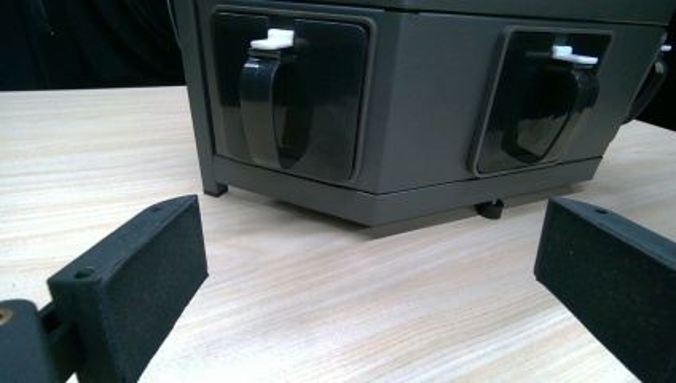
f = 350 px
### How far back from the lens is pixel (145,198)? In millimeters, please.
about 212 mm

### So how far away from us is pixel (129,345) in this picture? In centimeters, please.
about 6.2 cm

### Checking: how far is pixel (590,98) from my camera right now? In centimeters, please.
about 16.8 cm

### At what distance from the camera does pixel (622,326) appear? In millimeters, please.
about 73 mm

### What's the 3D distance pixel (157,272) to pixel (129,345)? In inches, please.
about 0.5 in

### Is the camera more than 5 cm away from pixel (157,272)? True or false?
true

